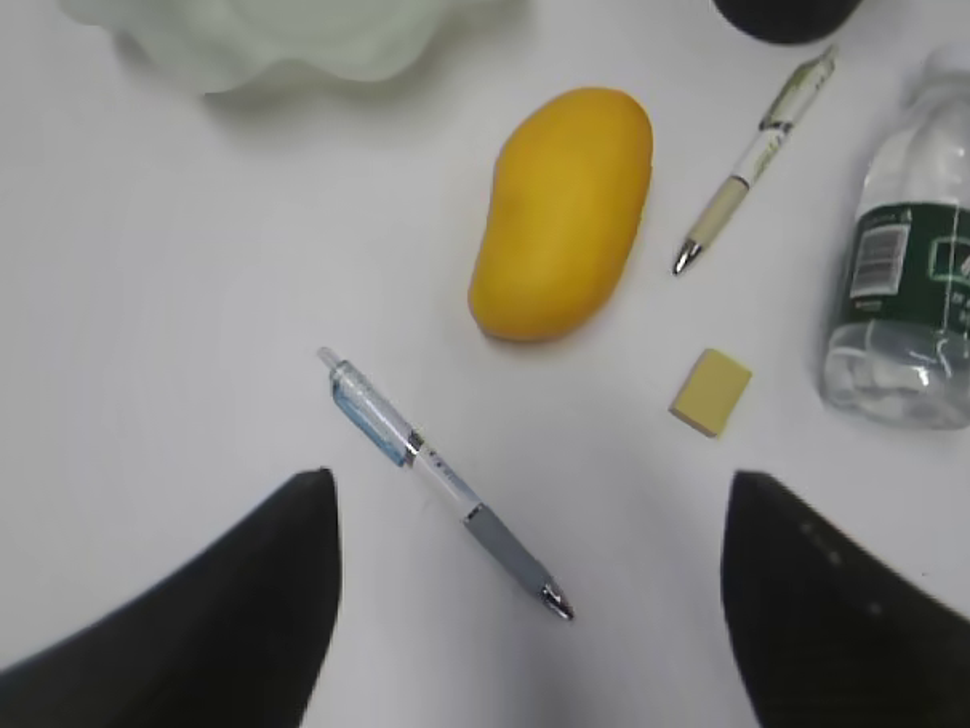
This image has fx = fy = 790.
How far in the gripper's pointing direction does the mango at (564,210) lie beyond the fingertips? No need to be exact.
Around 20 cm forward.
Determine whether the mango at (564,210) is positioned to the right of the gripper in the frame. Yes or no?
yes
